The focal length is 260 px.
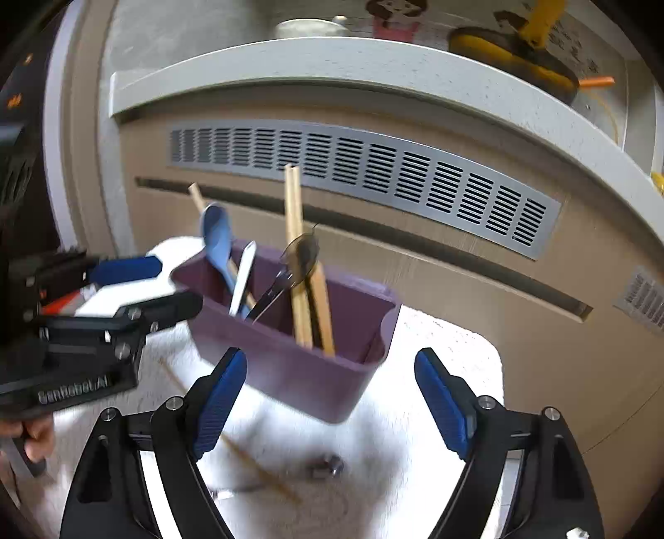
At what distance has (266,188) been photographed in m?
0.334

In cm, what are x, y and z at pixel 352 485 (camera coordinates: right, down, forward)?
(2.1, 18.6, 17.8)

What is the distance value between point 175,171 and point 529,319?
25.12 inches

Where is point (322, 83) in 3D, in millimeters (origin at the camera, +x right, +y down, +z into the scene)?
(-8, -217, 219)

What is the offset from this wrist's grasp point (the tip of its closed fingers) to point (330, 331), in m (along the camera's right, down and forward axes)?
(-0.001, 0.008, 0.098)

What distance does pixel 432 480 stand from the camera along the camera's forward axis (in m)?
0.181

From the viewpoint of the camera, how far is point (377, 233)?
1.073 ft

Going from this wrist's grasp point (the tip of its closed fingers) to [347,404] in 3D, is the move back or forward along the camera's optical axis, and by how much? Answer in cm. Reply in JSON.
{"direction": "forward", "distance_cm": 7.5}

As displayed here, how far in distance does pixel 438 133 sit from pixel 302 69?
6.45 inches

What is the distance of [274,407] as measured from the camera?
0.233 m

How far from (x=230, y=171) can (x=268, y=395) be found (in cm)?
30.9

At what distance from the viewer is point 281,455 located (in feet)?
0.638

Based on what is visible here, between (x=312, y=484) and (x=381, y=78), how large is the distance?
0.388m

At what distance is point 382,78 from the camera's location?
18.9cm

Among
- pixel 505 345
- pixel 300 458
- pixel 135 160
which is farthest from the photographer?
pixel 135 160

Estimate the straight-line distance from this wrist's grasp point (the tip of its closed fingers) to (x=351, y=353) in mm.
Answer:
142

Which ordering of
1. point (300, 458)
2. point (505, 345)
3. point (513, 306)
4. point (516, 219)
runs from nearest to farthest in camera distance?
point (300, 458), point (516, 219), point (513, 306), point (505, 345)

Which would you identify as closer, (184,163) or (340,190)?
(340,190)

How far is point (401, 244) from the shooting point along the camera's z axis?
0.325m

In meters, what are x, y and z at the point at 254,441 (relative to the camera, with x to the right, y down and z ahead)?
(-0.072, 0.152, 0.201)

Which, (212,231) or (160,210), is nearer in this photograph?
(212,231)

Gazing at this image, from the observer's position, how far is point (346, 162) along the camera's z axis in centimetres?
27.9

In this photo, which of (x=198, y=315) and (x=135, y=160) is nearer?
(x=198, y=315)

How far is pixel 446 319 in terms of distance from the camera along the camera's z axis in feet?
1.153

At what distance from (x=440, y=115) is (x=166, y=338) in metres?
0.412

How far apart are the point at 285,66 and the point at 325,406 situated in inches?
14.01

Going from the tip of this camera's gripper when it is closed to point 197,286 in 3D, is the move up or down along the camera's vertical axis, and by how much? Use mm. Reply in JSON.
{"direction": "up", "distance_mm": 31}
